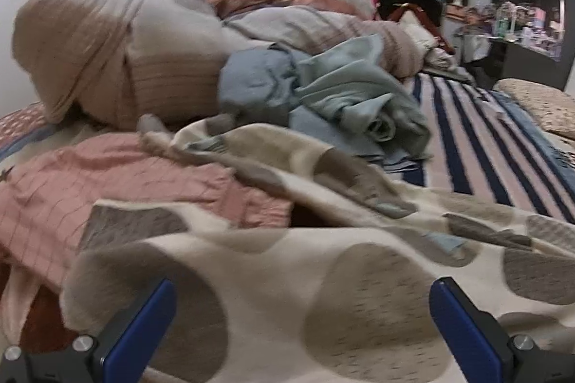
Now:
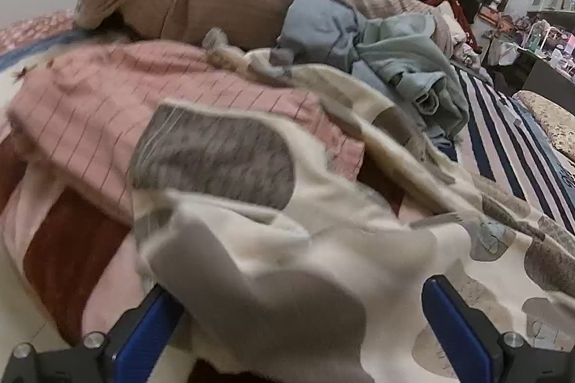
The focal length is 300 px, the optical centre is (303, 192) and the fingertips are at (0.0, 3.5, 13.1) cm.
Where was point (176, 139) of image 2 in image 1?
[104, 238]
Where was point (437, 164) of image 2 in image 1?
[396, 194]
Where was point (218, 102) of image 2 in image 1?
[140, 195]
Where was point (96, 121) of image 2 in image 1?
[48, 228]
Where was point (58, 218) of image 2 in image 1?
[38, 311]
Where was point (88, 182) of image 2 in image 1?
[51, 280]
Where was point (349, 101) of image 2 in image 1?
[286, 154]
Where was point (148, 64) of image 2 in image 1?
[92, 162]
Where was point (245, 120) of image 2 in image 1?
[156, 211]
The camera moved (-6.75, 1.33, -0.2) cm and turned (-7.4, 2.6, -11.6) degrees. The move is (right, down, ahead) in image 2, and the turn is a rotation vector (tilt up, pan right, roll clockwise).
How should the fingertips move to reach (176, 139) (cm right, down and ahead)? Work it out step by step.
Match in image 1: (104, 238)
Lens distortion: too large to triangulate
Depth by eye ≈ 15.5 cm
Right of the camera ≈ -7.1 cm
Down from the camera ≈ -3.0 cm
From the fingertips = (right, down, depth) − fingertips = (-7.1, -3.0, 15.5) − (0.0, 3.5, 13.1) = (-7.1, -6.5, 2.4) cm
Between the fingers? no
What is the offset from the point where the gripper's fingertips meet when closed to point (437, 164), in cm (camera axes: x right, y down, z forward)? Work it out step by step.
Match in image 1: (396, 194)
Lens distortion: too large to triangulate
Depth by eye ≈ 31.9 cm
Right of the camera ≈ 15.4 cm
Down from the camera ≈ -3.2 cm
From the fingertips = (right, down, depth) − fingertips = (15.4, -3.2, 31.9) − (0.0, 3.5, 13.1) = (15.4, -6.7, 18.8) cm
Between the fingers? no
